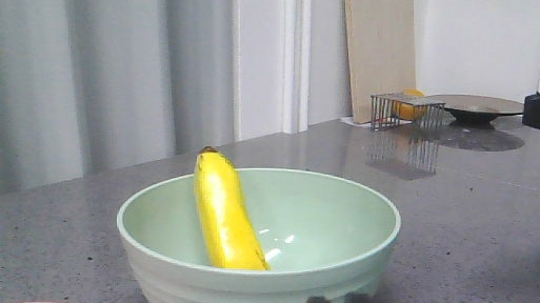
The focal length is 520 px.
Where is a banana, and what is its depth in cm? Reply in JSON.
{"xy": [233, 245], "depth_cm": 40.1}
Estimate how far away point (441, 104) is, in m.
1.075
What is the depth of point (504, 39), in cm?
122.3
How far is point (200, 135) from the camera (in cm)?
84.5
